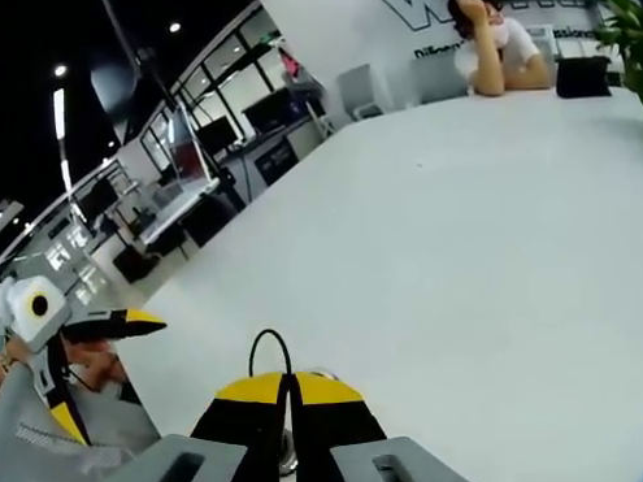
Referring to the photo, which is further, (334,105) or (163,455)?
(334,105)

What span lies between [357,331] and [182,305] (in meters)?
0.349

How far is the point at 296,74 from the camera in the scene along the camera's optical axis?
2276 millimetres

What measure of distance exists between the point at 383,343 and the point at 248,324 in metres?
0.181

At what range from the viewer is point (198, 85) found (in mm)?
3707

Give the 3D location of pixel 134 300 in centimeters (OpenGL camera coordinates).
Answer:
(-226.4, -75.2, -274.2)

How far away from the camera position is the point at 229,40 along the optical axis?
3031 mm

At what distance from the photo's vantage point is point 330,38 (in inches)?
78.51

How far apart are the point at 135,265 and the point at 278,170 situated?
2.597 meters

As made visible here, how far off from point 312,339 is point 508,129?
1.915 ft

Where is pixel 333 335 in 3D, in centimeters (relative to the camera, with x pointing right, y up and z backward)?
(1.3, -9.6, -26.7)

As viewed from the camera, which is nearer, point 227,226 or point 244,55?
point 227,226

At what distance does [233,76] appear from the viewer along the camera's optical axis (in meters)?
3.428

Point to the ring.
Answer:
(257, 347)

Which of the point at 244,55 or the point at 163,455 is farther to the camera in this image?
the point at 244,55

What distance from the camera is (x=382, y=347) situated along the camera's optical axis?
23.2 cm

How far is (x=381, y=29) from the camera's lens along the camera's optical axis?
182.6 cm

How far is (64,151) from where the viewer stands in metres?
2.798
